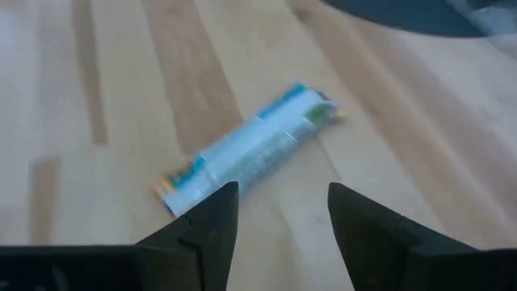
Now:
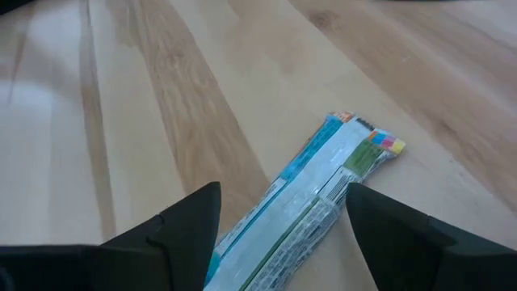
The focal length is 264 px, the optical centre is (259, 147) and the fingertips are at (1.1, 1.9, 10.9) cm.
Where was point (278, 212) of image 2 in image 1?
[253, 136]
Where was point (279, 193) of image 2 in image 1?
[256, 125]
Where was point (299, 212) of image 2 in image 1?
[268, 138]
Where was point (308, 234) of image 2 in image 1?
[274, 153]
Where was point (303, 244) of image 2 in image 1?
[269, 159]
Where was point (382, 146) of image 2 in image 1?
[331, 111]
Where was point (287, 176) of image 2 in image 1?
[261, 115]
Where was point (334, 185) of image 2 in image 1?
[295, 126]
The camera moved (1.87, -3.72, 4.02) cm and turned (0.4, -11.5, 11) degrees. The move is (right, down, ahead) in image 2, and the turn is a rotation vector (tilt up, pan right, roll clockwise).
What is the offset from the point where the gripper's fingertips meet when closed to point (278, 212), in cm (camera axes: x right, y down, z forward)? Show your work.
Same point in image 1: (253, 136)
Lens distortion: small
Without the rotation = (253, 136) rotated by (-0.4, 11.5, -11) degrees = (304, 134)
Shift in y = 134 - 212 = -78 px
Pixels from centre = 134 - 147 = -13 px
Depth = (focal length * move down - pixels from centre * move ahead) / shift = (264 * (-3.72) - (-13) * 4.02) / (-78) = (-982.08 - (-52.26)) / (-78) = -929.82 / (-78) = 11.9 cm
Right of the camera = (x - centre x) * depth / focal length = (278 - 259) * 11.9 / 264 = 0.9 cm
Down from the camera = (y - centre y) * depth / focal length = (212 - 147) * 11.9 / 264 = 2.9 cm
From the fingertips = (right, down, depth) - fingertips = (0.9, 2.9, 11.9) - (1.1, 1.9, 10.9) = (-0.2, 1.0, 1.0) cm
Is that point where the fingertips would close? maybe
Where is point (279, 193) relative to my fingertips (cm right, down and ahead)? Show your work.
Same point in image 1: (256, 125)
Lens distortion: small
Without the rotation = (256, 125) rotated by (-0.4, 11.5, -11) degrees = (305, 122)
Shift in y = 122 - 193 = -71 px
Pixels from centre = 122 - 147 = -25 px
Depth = (focal length * move down - pixels from centre * move ahead) / shift = (264 * (-3.72) - (-25) * 4.02) / (-71) = (-982.08 - (-100.5)) / (-71) = -881.58 / (-71) = 12.4 cm
Right of the camera = (x - centre x) * depth / focal length = (279 - 259) * 12.4 / 264 = 0.9 cm
Down from the camera = (y - centre y) * depth / focal length = (193 - 147) * 12.4 / 264 = 2.2 cm
From the fingertips = (right, down, depth) - fingertips = (0.9, 2.2, 12.4) - (1.1, 1.9, 10.9) = (-0.2, 0.3, 1.5) cm
Is that point where the fingertips would close? maybe
